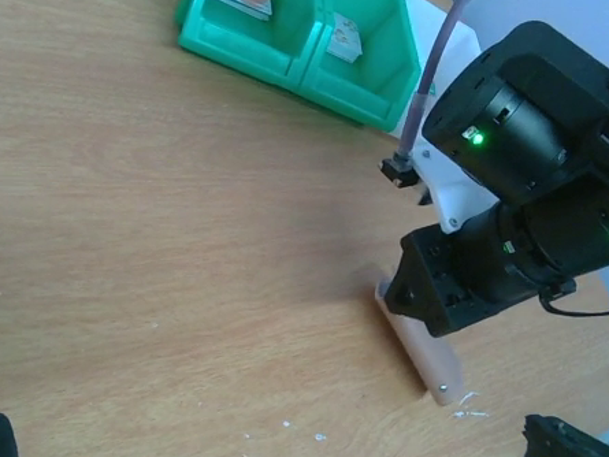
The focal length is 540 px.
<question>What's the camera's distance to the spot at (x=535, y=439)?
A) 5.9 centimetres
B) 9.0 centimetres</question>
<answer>B)</answer>
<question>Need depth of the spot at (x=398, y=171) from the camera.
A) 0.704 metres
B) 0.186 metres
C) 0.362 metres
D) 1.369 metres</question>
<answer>C)</answer>
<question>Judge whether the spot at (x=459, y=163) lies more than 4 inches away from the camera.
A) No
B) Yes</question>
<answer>B)</answer>
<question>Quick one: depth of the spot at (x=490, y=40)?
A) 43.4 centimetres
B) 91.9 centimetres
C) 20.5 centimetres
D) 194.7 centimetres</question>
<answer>B)</answer>
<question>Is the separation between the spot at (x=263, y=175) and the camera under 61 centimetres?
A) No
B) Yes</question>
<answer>B)</answer>
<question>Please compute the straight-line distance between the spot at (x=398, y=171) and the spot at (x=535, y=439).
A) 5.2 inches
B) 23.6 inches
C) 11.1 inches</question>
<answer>C)</answer>
